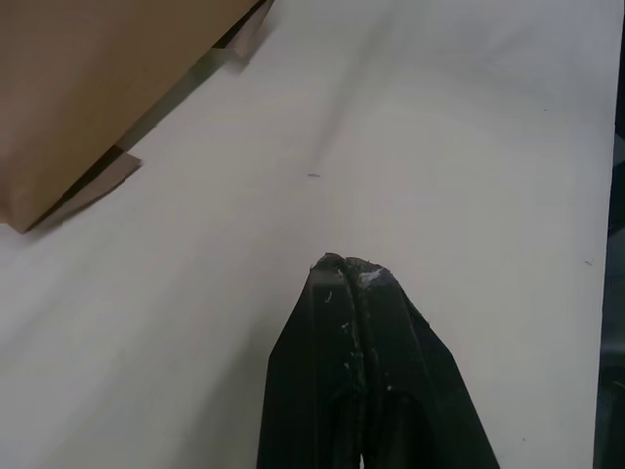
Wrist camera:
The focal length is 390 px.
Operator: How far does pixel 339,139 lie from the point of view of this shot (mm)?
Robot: 218 millimeters
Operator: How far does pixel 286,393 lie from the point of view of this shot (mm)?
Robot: 61 millimeters
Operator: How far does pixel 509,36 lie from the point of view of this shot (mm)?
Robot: 311 millimeters
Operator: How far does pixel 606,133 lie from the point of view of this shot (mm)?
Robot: 268 millimeters
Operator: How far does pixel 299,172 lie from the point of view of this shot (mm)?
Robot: 200 millimeters
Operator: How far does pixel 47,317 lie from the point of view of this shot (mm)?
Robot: 144 millimeters
